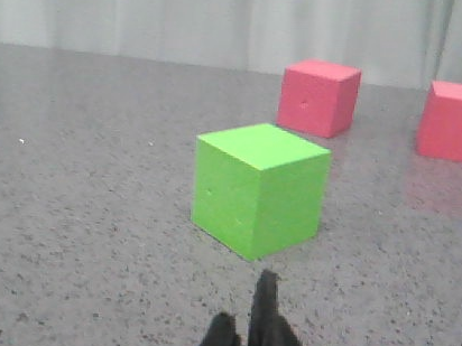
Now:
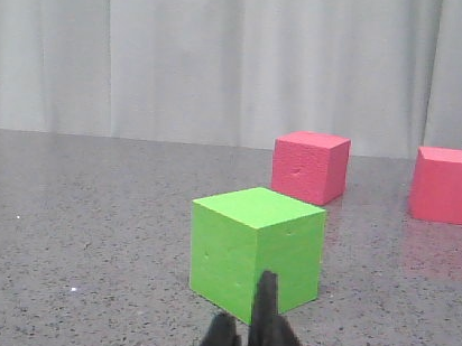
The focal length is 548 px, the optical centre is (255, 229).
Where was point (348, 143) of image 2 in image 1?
[358, 75]
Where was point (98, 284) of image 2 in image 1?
[101, 214]
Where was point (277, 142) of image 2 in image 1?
[286, 72]
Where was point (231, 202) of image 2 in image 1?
[236, 139]
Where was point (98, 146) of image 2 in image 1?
[101, 65]
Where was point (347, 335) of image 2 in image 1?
[342, 273]
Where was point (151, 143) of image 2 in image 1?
[156, 64]
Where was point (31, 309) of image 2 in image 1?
[36, 237]
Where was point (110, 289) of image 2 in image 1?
[113, 219]
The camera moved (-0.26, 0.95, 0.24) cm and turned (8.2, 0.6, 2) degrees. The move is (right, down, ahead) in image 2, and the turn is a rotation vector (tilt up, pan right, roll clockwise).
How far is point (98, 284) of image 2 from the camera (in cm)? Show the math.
In image 1: (101, 214)
Lens distortion: small
Corrected for the turn = (101, 214) rotated by (-8.2, -0.6, -2) degrees = (95, 298)
Shift in y = 298 − 284 = 14 px
Pixels from centre = 298 − 229 = 69 px
Depth = (focal length × move down − pixels from centre × move ahead) ÷ shift = (548 × 0.95 − 69 × 0.24) ÷ 14 = (520.6 − 16.56) ÷ 14 = 504.04 ÷ 14 = 36.0 cm
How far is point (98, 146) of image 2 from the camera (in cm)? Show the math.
In image 1: (101, 65)
Lens distortion: small
Corrected for the turn = (101, 65) rotated by (-8.2, -0.6, -2) degrees = (96, 152)
Shift in y = 152 − 146 = 6 px, too small to triangulate
Depth ≈ 73.2 cm
